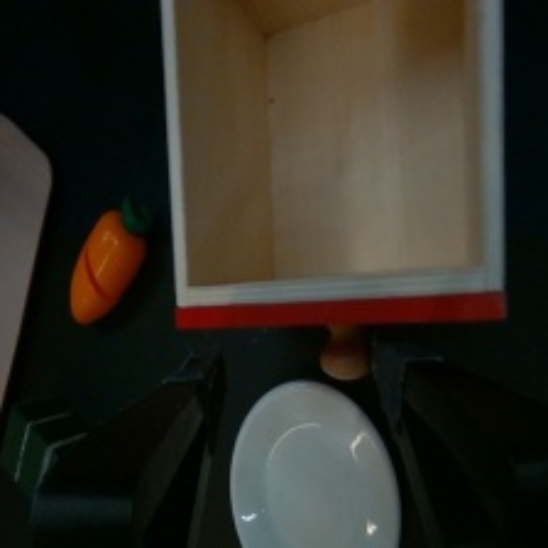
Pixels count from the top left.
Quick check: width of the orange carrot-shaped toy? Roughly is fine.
4 centimeters
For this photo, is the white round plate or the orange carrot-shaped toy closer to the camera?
the white round plate
